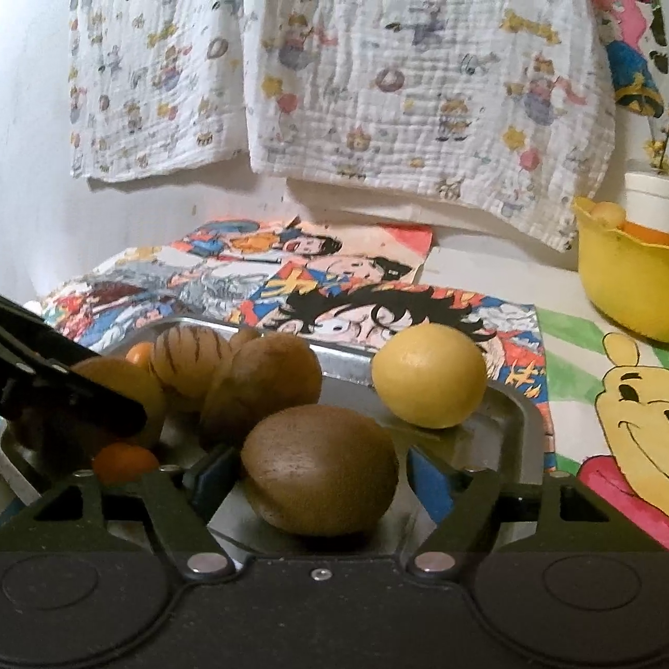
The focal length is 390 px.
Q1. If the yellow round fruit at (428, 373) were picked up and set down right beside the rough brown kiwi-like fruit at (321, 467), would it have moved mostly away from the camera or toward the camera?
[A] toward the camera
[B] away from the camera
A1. A

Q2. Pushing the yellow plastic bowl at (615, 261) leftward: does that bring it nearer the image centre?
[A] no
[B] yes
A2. B

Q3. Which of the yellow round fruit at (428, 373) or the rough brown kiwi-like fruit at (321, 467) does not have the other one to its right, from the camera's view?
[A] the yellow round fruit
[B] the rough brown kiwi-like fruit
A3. A

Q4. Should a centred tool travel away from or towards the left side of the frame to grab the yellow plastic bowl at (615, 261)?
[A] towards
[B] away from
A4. B

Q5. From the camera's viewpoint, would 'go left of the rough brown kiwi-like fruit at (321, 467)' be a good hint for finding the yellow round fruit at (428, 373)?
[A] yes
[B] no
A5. B

